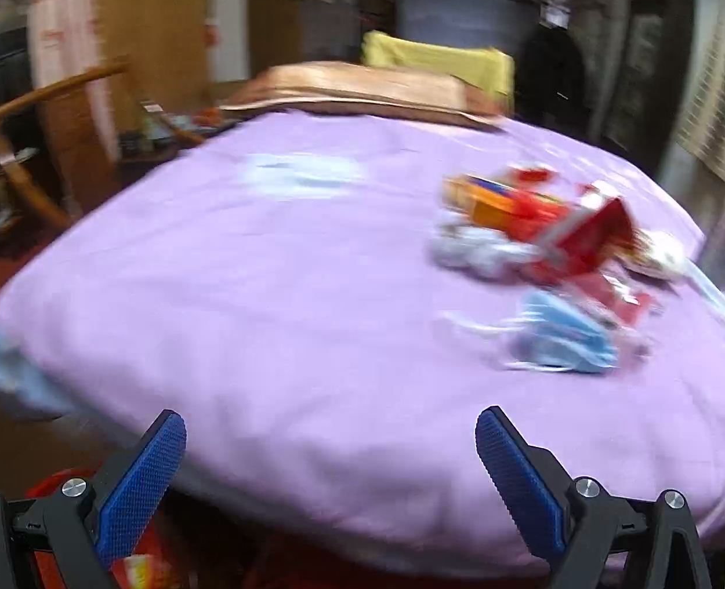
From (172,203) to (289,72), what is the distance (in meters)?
0.50

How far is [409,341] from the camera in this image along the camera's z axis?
21.4 centimetres

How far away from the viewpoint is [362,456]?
5.94 inches

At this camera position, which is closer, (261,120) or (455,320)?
(455,320)

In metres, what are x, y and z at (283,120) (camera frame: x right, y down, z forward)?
(-0.140, -0.327, 0.601)

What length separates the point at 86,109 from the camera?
2.231 feet

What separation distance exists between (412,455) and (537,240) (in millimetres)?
197

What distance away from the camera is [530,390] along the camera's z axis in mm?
189

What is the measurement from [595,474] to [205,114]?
2441 millimetres

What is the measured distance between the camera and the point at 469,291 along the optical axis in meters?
0.26

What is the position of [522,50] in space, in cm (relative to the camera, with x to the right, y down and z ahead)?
(119.3, -175.9, 194.3)

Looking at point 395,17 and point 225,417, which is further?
point 395,17

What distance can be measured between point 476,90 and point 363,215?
592 mm

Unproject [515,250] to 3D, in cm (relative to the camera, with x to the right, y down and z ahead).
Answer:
(11.9, -3.5, 25.8)

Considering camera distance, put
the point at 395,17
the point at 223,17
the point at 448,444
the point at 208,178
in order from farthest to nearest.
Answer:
the point at 395,17 > the point at 223,17 > the point at 208,178 > the point at 448,444

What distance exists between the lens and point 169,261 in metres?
0.25

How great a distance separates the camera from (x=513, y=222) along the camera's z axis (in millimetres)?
270

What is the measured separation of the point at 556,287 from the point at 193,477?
0.30m

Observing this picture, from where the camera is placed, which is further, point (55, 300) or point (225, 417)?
point (55, 300)

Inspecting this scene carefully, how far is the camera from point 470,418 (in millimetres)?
171

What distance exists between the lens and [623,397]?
0.614ft

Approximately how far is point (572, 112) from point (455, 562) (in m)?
2.73

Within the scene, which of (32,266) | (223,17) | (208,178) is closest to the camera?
(32,266)
